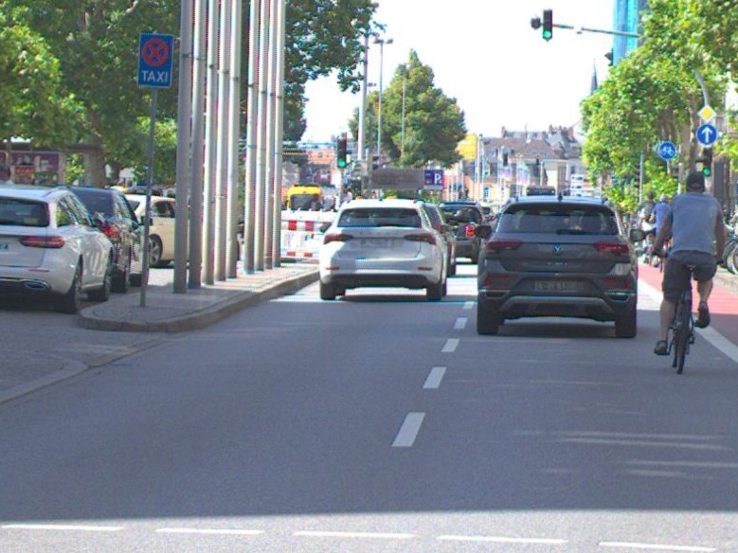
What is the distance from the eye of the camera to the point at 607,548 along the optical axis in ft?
46.3

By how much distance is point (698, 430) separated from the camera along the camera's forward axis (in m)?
21.5

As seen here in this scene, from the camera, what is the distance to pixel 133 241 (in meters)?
41.1

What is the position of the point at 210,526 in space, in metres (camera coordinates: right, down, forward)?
(-0.73, 1.15, 15.03)

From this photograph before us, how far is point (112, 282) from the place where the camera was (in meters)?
39.5

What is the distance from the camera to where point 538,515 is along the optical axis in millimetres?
15490

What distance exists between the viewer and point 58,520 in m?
15.5

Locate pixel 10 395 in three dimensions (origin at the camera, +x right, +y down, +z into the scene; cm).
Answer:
(-268, 88, 2452)

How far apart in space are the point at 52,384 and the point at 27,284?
12733mm

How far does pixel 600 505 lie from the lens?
629 inches

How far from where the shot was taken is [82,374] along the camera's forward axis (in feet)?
89.4

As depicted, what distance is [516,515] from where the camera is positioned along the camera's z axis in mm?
15485

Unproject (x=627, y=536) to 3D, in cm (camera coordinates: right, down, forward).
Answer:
(116, 116, 1455)
